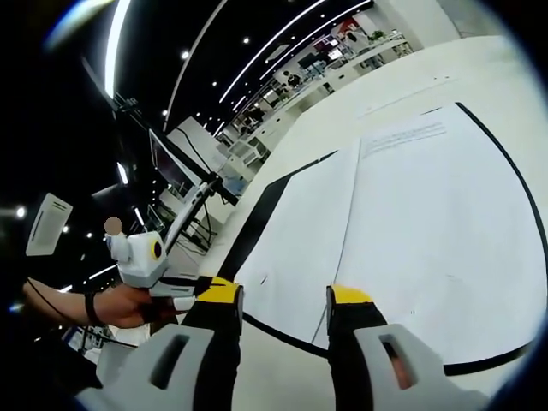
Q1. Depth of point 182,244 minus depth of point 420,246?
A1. approx. 1353 millimetres

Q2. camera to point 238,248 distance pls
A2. approx. 360 millimetres

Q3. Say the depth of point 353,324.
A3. approx. 64 millimetres

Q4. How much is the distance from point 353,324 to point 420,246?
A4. approx. 85 millimetres

